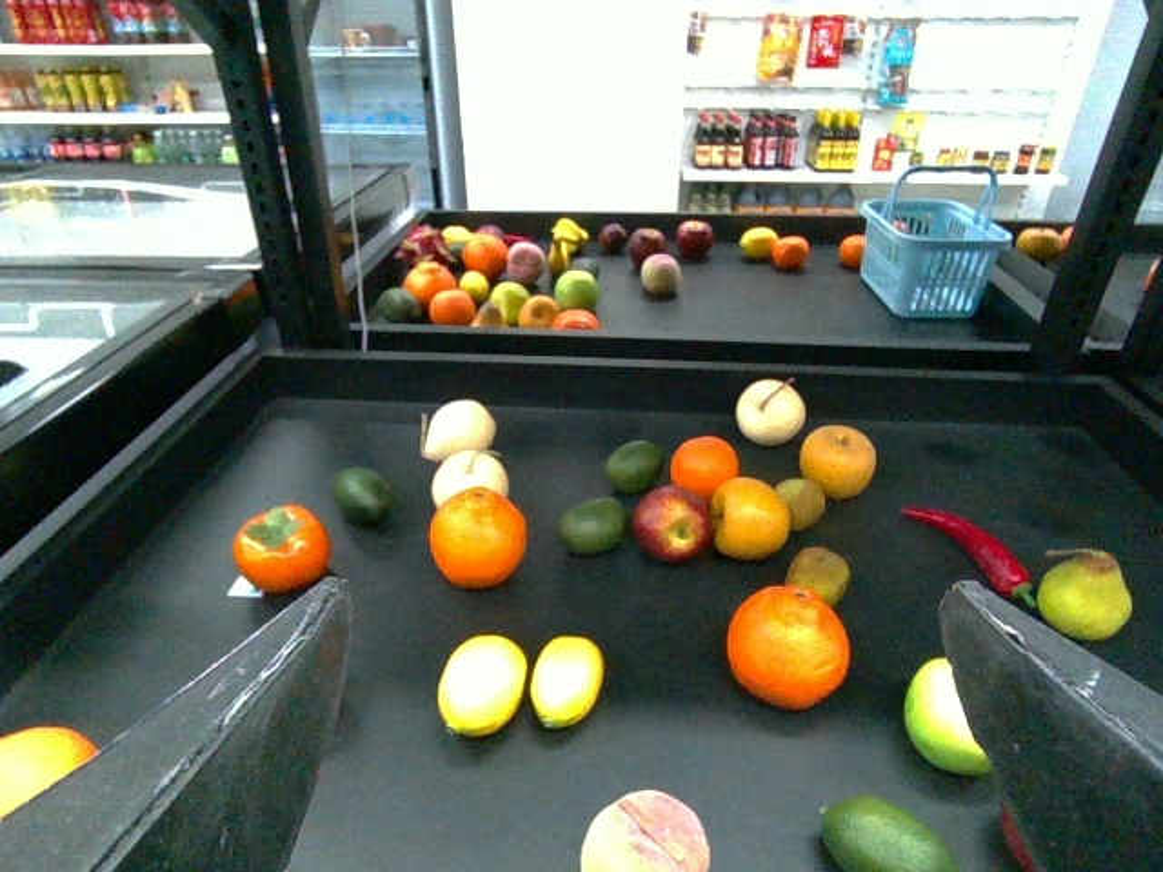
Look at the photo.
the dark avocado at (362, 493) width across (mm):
77
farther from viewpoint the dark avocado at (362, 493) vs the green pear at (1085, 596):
dark avocado
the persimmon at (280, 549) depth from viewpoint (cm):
70.0
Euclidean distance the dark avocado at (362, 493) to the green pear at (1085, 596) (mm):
731
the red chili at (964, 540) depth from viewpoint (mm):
786
